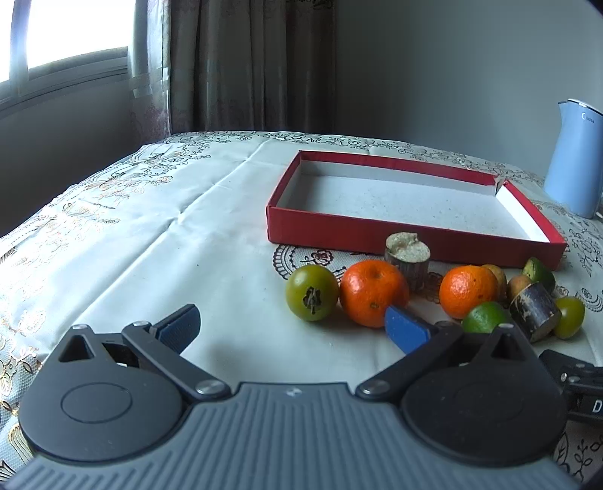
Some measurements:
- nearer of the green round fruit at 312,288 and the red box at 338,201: green round fruit
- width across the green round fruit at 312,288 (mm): 31
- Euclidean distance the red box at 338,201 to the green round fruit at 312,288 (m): 0.174
